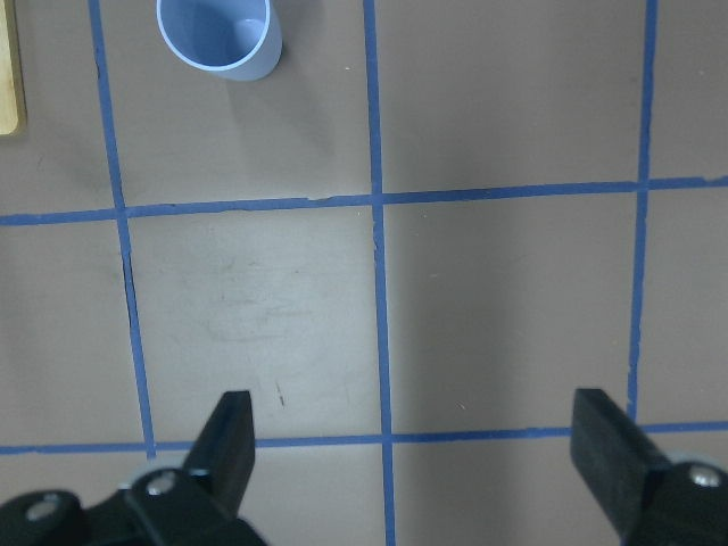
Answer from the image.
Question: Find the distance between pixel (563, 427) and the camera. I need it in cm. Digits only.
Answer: 52.1

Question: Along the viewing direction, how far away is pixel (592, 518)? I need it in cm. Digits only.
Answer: 53.9

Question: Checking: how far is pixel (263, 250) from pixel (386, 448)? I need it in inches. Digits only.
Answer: 9.0

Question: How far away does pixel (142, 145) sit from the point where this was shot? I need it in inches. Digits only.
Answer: 19.0

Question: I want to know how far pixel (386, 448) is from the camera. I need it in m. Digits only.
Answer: 0.530

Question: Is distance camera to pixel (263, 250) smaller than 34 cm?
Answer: no

